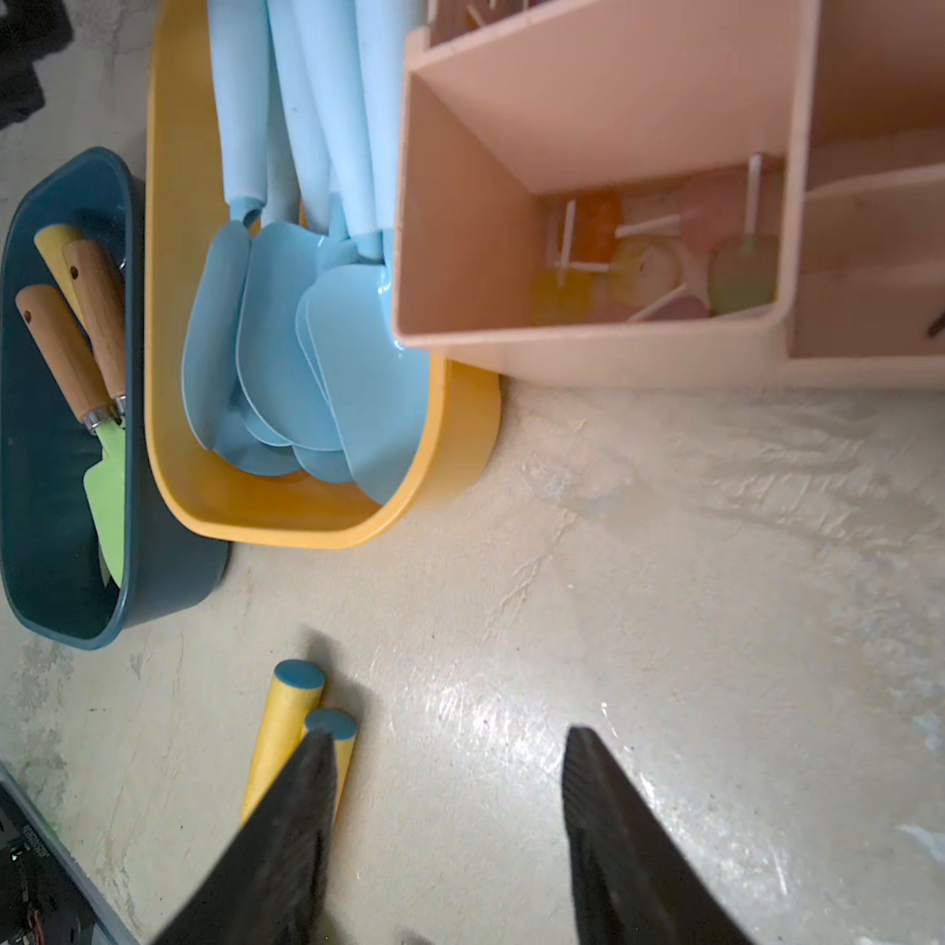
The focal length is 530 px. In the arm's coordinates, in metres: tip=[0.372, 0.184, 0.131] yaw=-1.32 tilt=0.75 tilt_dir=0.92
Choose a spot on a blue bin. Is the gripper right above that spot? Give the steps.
Blue bin: pixel (64, 602)
Where the gripper would land: (611, 645)
Gap right in the picture ≈ -0.338 m
Gap up in the picture ≈ -0.005 m, ignoring height (the point only appears above the landing spot because of the viewpoint)
Picture right, in the arm's axes = (cos(yaw), sin(yaw)) = (cos(-1.32), sin(-1.32)) = (0.248, -0.969)
Picture up, in the arm's axes = (-sin(yaw), cos(yaw)) = (0.969, 0.248)
Move = gap right × picture right + gap up × picture up = -0.338 × (0.248, -0.969) + (-0.005) × (0.969, 0.248) = (-0.089, 0.326) m
New position = tip + move = (0.372, 0.184) + (-0.089, 0.326) = (0.283, 0.510) m
Length of the move = √((-0.089)² + 0.326²) = 0.338 m
Lined up (within 0.02 m)? 0.338 ≥ 0.02, so no
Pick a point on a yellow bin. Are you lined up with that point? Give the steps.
Yellow bin: pixel (190, 467)
Where the gripper would land: (611, 645)
Gap right in the picture ≈ -0.175 m
Gap up in the picture ≈ 0.066 m
Picture right, in the arm's axes = (cos(yaw), sin(yaw)) = (cos(-1.32), sin(-1.32)) = (0.248, -0.969)
Picture up, in the arm's axes = (-sin(yaw), cos(yaw)) = (0.969, 0.248)
Move = gap right × picture right + gap up × picture up = -0.175 × (0.248, -0.969) + 0.066 × (0.969, 0.248) = (0.021, 0.186) m
New position = tip + move = (0.372, 0.184) + (0.021, 0.186) = (0.393, 0.370) m
Length of the move = √(0.021² + 0.186²) = 0.187 m
Lined up (within 0.02 m)? 0.187 ≥ 0.02, so no
